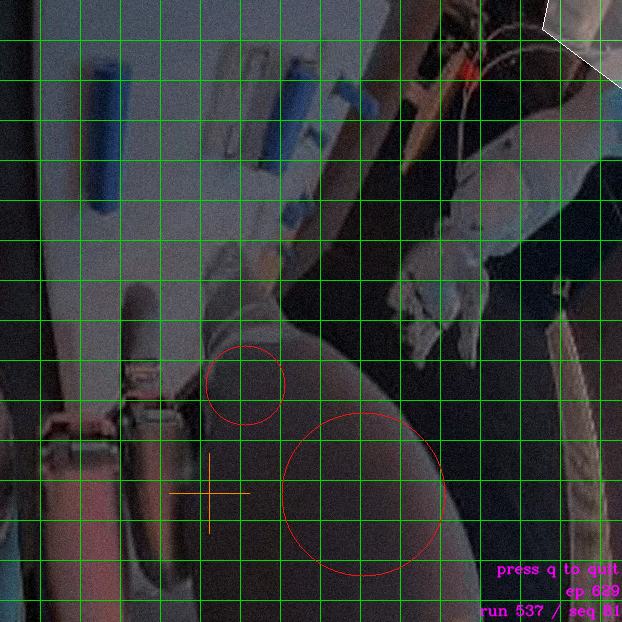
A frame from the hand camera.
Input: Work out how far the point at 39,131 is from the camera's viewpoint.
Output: 0.091 m
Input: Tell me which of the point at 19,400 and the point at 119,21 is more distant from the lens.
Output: The point at 19,400
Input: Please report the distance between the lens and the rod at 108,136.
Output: 0.108 m
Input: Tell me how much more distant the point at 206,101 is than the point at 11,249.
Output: 0.072 m
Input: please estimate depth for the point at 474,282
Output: 0.429 m
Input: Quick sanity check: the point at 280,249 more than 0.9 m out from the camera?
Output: No
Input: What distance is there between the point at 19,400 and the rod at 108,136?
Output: 0.129 m
